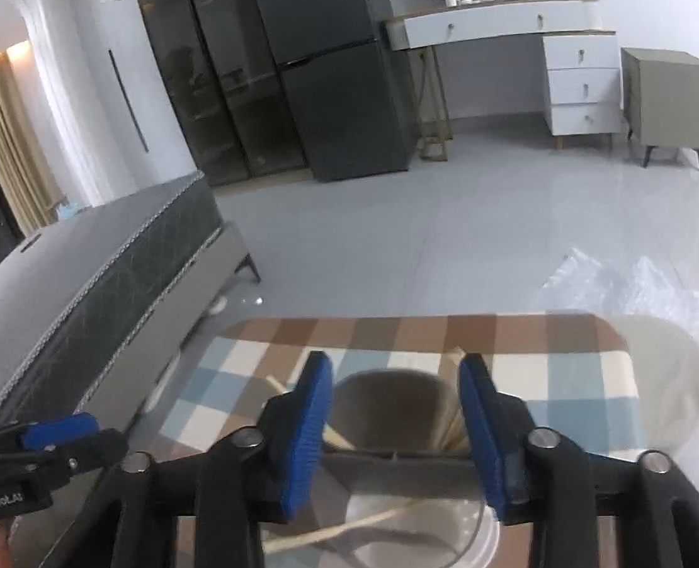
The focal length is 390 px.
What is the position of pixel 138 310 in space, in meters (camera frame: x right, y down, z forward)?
(-0.551, 0.073, 0.904)

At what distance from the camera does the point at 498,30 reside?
4.043 feet

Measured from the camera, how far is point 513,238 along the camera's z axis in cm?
114.0

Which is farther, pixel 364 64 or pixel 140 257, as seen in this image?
pixel 364 64

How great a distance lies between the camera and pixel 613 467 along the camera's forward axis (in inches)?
2.43

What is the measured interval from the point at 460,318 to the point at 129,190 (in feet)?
8.945

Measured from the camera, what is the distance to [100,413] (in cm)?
74.7

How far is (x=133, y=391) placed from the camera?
0.845 meters

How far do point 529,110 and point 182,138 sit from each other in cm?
204.9

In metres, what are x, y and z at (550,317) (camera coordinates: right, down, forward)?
(0.245, 0.044, 0.431)

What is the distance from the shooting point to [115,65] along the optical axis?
74.19 inches

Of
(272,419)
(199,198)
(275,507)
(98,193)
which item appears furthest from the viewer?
(98,193)

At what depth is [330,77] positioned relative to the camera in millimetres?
1538

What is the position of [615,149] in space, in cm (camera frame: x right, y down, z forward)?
(121.5, -61.6, 140.7)

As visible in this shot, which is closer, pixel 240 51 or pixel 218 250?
pixel 218 250

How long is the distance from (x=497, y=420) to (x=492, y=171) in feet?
5.411

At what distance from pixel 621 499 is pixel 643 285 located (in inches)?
37.23

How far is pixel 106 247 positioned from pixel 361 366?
846mm

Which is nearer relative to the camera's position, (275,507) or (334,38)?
(275,507)

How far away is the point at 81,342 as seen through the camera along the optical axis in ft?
2.406

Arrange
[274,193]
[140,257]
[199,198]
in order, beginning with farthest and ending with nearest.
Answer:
[274,193]
[199,198]
[140,257]

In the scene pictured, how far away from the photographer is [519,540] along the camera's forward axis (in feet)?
0.835

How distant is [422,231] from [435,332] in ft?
2.918
